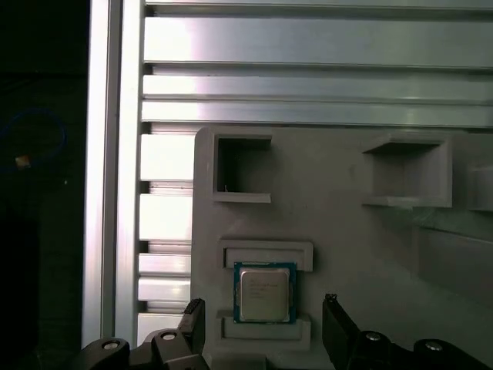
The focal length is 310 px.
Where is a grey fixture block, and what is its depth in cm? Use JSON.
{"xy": [233, 250], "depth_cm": 18.7}
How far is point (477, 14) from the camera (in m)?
0.204
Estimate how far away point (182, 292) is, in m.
0.203
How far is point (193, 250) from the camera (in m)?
0.196
